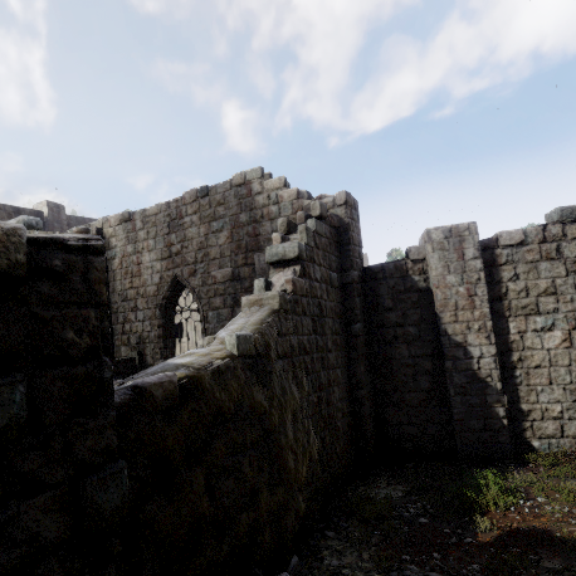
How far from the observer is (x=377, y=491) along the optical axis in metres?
8.85

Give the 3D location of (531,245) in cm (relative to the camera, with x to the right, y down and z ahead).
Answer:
(655, -108, 1146)

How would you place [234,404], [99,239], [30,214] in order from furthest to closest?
[30,214] → [234,404] → [99,239]

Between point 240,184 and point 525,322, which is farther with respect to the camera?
point 240,184

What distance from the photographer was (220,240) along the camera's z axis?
1331 cm

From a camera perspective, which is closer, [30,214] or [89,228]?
[89,228]

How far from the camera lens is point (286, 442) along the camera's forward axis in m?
6.75

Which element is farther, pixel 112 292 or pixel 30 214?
pixel 30 214

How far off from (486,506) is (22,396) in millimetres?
8332

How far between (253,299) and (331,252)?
3.65 m

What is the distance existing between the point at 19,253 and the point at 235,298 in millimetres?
10206

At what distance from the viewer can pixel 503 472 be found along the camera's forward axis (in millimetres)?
9460

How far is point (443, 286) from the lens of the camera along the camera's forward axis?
37.3 ft

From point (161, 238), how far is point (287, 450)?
10023 mm

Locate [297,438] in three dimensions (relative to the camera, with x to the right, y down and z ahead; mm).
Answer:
(169, 2790, 7208)

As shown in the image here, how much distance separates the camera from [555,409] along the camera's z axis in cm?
1090

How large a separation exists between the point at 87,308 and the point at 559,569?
6932 mm

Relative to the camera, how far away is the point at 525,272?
11.4 metres

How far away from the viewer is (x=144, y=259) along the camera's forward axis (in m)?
14.7

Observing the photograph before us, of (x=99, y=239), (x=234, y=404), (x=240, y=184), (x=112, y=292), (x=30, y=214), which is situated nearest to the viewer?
(x=99, y=239)

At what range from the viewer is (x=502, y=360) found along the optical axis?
444 inches

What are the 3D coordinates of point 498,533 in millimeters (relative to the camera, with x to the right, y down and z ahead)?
(3507, 4111, 6526)

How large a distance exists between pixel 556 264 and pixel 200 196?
34.9ft
